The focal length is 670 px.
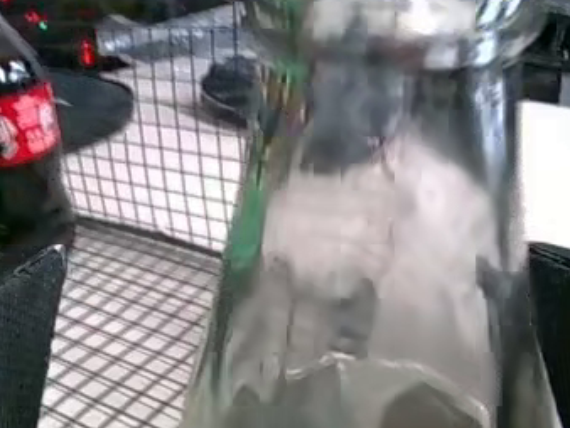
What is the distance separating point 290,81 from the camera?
7.8cm

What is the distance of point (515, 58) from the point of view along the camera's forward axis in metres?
0.078

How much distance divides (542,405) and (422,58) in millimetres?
42

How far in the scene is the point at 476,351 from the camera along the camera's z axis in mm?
75

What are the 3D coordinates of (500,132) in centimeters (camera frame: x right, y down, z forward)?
(2.4, -0.9, 7.8)

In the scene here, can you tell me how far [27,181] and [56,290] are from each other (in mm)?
242

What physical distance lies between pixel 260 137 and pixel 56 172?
277 millimetres

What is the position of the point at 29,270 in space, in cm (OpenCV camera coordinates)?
(-3.3, 0.7, 8.4)

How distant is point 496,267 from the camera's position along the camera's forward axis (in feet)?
0.251

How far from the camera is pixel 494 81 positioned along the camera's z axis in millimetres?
77

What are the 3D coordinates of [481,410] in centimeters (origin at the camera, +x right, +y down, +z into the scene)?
(2.1, 2.1, 7.4)

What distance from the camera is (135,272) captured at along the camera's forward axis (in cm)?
34.6

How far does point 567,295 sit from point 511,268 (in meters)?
0.014

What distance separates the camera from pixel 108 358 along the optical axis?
0.912ft

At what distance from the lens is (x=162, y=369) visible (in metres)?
0.271

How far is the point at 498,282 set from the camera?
7.6 cm

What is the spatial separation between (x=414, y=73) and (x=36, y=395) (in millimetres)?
60
